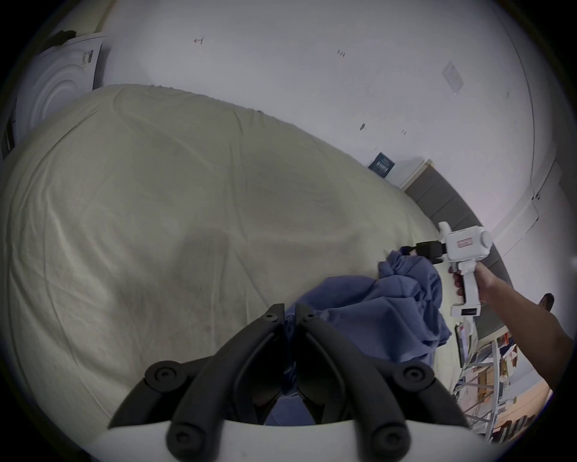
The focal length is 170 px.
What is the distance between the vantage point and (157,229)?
0.480 feet

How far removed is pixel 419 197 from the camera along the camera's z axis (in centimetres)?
94.1

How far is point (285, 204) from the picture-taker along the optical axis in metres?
0.271

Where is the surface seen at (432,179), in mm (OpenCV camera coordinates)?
(987, -358, 866)

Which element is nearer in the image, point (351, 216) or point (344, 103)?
point (351, 216)

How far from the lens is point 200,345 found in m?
0.108

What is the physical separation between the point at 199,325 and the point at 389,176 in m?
1.357

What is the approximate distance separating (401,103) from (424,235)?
77.3 cm

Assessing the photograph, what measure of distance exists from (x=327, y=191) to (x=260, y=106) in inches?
26.21

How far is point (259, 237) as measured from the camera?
8.13 inches

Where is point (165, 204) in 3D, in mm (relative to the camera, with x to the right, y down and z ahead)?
(-146, -31, 166)

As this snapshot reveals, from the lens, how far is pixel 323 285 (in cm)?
20.1

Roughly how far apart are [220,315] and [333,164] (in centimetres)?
56.4

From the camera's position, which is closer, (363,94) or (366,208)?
(366,208)

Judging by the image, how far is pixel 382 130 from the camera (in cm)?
82.0

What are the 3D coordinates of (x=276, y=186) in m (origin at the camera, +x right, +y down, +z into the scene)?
(-0.020, -0.078, 0.291)

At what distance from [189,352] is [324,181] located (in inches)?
16.44

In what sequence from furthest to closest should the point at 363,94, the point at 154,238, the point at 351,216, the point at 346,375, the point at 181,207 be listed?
the point at 363,94 > the point at 351,216 > the point at 181,207 > the point at 154,238 > the point at 346,375

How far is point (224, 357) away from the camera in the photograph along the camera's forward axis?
0.052 metres

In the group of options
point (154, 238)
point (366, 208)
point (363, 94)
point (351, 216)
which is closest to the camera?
point (154, 238)

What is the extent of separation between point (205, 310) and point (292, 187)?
0.254 meters

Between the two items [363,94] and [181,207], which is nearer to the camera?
[181,207]

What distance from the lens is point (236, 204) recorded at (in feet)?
0.729
